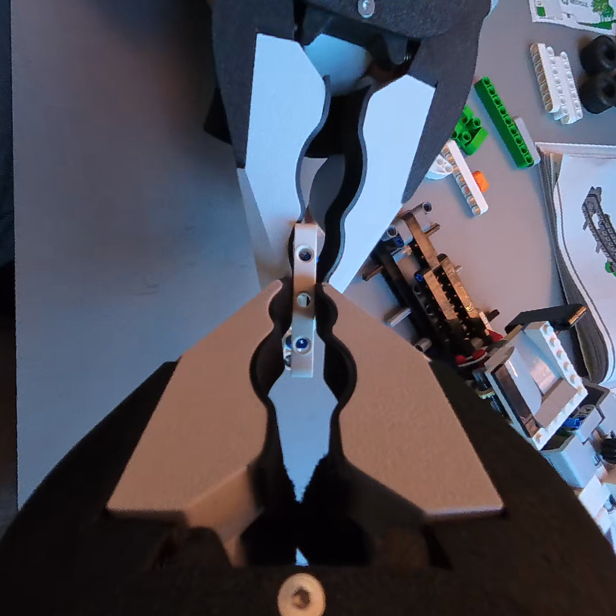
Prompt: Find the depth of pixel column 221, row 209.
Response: 21.9 cm.

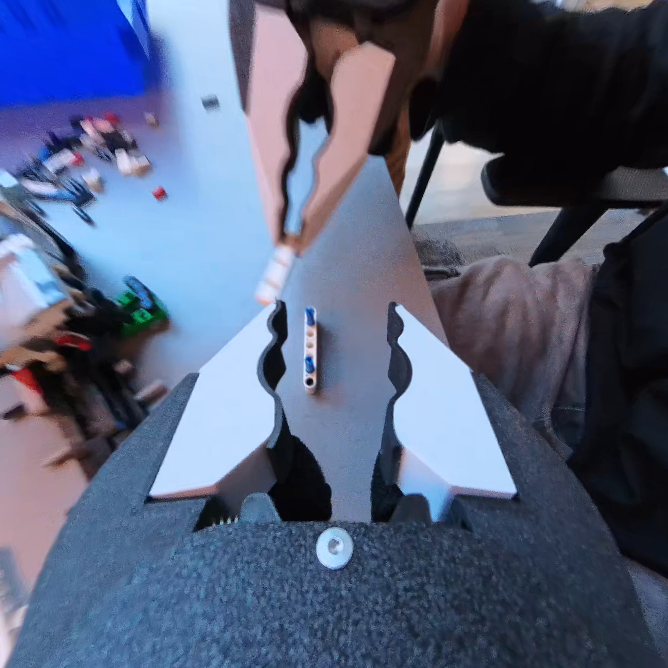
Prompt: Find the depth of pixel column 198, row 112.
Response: 31.0 cm.

